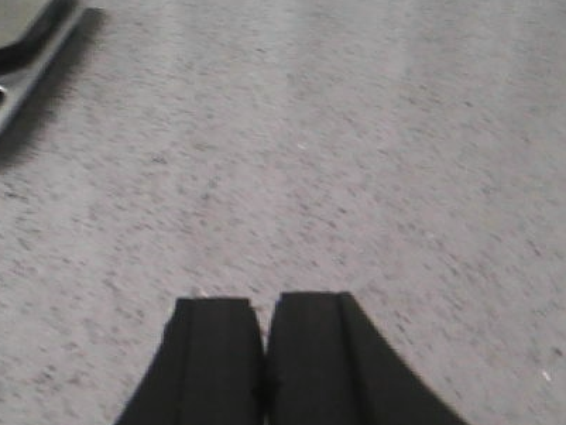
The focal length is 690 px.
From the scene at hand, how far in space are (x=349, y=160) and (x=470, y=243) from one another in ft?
0.23

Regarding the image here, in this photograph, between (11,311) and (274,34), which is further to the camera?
(274,34)

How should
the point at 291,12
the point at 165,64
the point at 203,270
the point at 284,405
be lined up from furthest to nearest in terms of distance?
the point at 291,12, the point at 165,64, the point at 203,270, the point at 284,405

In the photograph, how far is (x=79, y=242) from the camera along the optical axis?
0.27 meters

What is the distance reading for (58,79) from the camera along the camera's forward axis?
0.37 m

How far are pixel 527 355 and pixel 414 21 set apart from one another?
29.3 centimetres

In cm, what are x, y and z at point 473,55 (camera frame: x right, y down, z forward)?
(11.8, -9.7, 43.2)

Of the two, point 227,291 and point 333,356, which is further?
point 227,291

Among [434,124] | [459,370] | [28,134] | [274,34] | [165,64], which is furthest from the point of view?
[274,34]

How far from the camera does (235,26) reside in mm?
450

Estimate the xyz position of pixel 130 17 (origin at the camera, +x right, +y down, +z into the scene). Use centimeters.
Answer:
(-10.2, -13.0, 45.2)

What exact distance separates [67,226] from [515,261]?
0.577 feet

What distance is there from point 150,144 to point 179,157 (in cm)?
1.8

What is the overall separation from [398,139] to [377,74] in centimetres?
7.3

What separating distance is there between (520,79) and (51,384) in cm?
31.2

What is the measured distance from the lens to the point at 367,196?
0.30 meters

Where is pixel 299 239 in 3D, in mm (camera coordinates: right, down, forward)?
(7, 11, 277)

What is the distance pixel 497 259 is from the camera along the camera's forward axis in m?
0.28

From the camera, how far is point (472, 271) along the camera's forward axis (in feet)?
0.89

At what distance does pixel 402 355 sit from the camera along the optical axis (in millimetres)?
234

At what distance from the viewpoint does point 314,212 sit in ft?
0.96

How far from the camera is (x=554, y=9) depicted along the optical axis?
507 millimetres
